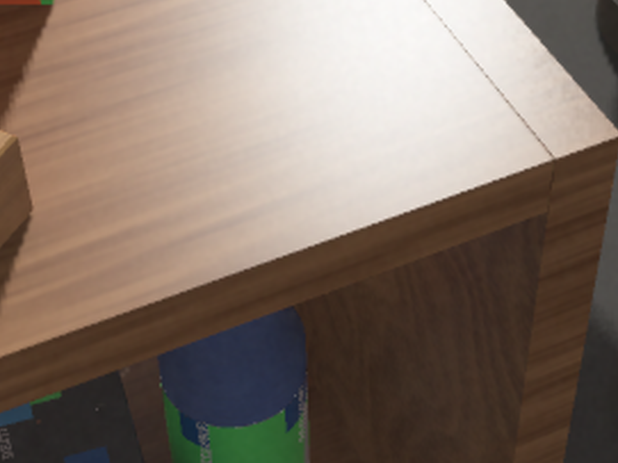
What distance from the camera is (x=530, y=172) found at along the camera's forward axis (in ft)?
1.14

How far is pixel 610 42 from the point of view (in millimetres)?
773

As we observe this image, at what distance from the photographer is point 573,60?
77.3cm

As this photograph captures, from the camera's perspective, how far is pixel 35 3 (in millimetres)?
385

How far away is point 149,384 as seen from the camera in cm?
61.9

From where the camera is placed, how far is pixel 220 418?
0.50 m

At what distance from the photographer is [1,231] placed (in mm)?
328

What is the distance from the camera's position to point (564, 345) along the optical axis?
0.40 metres
